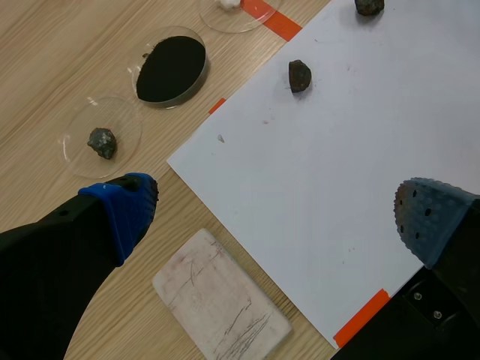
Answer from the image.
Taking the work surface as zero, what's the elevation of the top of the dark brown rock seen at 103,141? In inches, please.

0.8

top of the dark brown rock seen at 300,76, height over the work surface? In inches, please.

0.8

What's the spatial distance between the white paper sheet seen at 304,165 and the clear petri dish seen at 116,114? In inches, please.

7.8

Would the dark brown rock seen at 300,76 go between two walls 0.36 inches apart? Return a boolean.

false

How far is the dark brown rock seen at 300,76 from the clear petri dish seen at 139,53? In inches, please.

7.1

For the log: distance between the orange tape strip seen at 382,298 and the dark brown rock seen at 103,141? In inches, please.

10.6

